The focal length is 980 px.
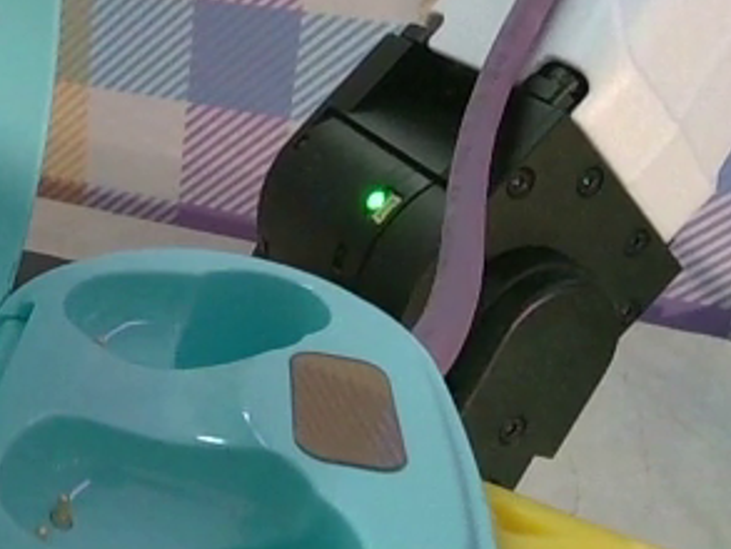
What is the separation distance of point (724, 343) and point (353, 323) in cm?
65.3

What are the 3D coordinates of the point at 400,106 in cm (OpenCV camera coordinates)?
(0.8, -3.8, 22.5)

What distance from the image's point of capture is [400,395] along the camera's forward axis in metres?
0.09

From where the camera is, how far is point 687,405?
0.62m

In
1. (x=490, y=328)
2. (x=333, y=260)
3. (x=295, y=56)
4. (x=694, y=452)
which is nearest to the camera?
(x=490, y=328)

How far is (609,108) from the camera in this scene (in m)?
0.20

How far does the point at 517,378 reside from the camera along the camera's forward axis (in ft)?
0.65

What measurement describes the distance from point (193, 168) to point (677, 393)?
40.5cm

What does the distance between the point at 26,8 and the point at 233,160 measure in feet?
2.37

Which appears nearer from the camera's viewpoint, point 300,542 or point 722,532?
point 300,542

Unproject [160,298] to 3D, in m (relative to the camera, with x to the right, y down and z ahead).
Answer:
(-0.021, 0.002, 0.098)

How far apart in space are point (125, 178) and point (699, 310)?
0.47m

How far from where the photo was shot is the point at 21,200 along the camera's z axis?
0.318 feet

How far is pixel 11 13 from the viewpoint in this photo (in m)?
0.09

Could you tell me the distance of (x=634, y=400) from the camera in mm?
620

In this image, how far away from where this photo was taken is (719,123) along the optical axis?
22.0cm

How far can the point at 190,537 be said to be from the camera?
76 millimetres

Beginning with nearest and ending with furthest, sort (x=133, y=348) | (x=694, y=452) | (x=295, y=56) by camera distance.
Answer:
(x=133, y=348), (x=694, y=452), (x=295, y=56)

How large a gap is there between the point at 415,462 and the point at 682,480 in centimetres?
50.4

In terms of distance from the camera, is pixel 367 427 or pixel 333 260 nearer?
pixel 367 427

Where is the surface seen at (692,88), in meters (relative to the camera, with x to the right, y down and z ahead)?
(0.066, -0.039, 0.211)

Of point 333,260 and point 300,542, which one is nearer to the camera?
point 300,542

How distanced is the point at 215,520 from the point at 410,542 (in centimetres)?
1.5
